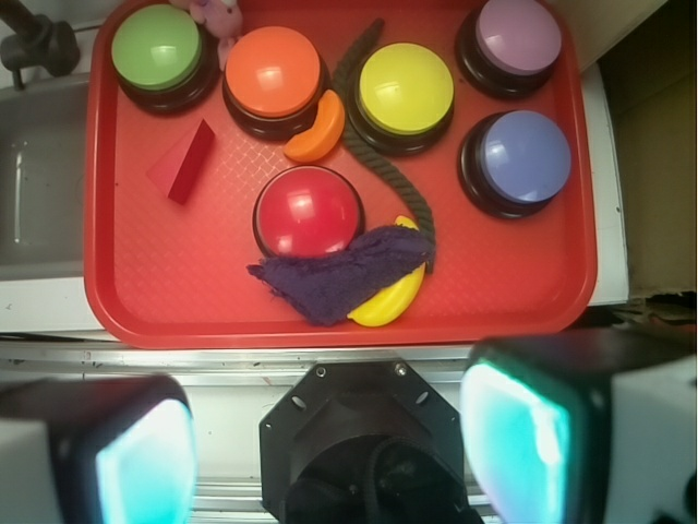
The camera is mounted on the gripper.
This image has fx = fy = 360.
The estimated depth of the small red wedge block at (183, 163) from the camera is 10 in.
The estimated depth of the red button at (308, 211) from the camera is 10 in.
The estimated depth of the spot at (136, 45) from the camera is 10 in.
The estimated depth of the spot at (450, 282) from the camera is 11 in.
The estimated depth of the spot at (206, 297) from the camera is 11 in.
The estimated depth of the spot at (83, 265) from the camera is 11 in.
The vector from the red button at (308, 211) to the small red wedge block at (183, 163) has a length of 4 in.
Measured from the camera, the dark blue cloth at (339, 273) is 10 in away.
